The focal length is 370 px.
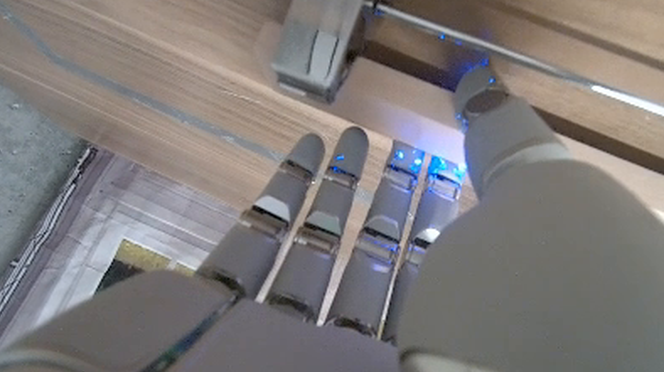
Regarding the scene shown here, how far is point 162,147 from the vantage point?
0.31 metres

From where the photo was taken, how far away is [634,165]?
101mm

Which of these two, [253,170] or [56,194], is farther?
[56,194]

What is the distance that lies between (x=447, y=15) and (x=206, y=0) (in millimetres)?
87

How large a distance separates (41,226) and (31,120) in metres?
0.23

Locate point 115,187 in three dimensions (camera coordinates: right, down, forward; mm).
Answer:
(-318, 8, 613)

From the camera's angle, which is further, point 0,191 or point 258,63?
point 0,191

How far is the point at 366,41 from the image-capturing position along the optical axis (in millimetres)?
117

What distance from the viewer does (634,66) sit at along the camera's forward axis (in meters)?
0.08

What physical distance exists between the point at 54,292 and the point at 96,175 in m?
0.16

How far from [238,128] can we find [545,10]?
165 millimetres

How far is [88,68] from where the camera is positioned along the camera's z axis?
0.807ft

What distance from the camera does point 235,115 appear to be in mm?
206

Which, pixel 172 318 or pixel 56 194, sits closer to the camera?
pixel 172 318

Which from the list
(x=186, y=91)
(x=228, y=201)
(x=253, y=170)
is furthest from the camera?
(x=228, y=201)

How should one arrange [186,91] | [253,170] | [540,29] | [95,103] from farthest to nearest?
[95,103]
[253,170]
[186,91]
[540,29]

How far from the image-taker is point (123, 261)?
22.15 inches

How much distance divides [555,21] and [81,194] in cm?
68.4

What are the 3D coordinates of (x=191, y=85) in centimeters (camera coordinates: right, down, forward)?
(-6.7, -4.4, 20.1)

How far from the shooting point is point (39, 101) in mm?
363

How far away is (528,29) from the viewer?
0.09 metres

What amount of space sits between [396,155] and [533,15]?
59 millimetres

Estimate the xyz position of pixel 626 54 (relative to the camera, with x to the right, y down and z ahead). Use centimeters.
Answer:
(6.9, -2.8, 8.3)
